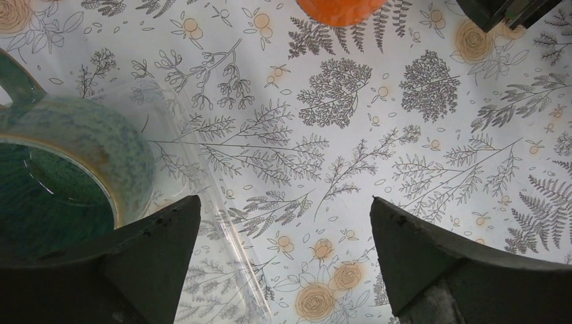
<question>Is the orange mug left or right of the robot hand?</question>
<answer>right</answer>
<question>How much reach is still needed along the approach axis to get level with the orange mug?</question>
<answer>roughly 6.4 inches</answer>
